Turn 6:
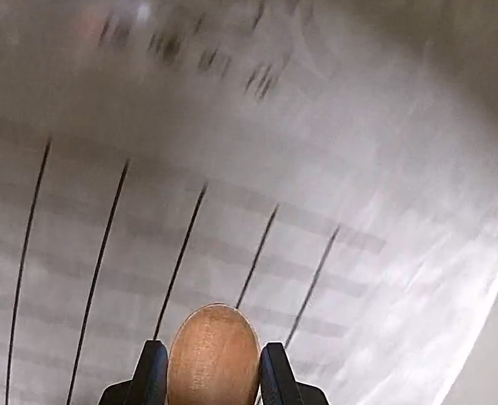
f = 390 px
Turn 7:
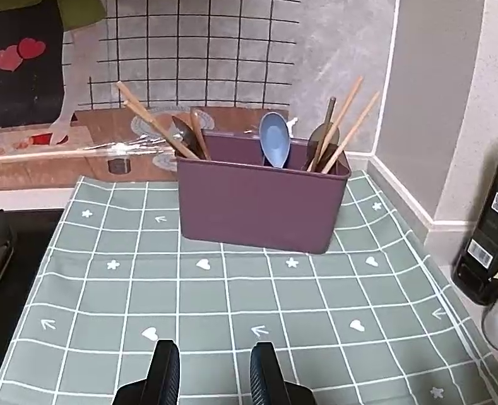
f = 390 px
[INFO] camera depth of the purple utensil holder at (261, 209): 17.0in
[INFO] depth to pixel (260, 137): 17.7in
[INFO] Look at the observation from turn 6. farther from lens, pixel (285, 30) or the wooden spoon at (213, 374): pixel (285, 30)
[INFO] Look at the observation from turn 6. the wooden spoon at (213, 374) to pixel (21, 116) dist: 5.8in
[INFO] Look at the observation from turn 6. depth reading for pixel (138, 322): 7.9in
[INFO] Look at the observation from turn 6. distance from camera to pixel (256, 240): 8.3in
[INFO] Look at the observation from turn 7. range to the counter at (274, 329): 13.7in
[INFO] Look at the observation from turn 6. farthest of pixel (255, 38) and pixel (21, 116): pixel (255, 38)
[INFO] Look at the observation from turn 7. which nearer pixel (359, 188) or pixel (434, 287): pixel (434, 287)
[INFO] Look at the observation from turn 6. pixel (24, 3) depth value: 6.0in
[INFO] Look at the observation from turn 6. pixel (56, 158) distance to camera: 6.8in
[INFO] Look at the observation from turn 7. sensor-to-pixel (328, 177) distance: 15.9in
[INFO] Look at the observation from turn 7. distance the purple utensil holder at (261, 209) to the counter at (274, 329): 5.4in
